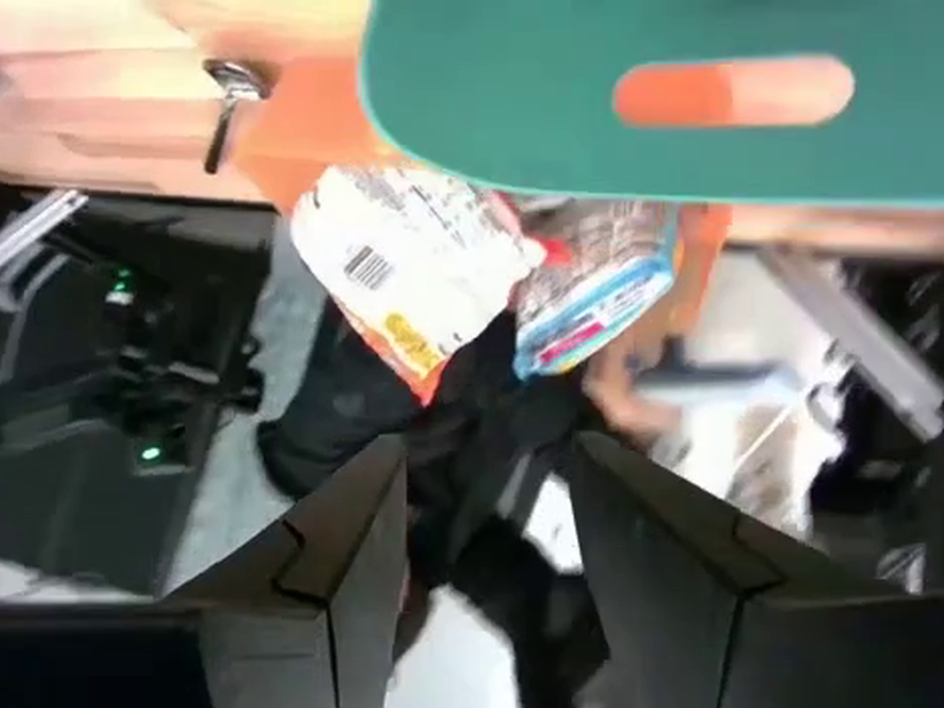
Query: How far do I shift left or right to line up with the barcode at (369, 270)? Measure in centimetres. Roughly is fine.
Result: left: 5 cm
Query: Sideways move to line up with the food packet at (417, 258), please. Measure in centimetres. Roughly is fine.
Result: left: 2 cm
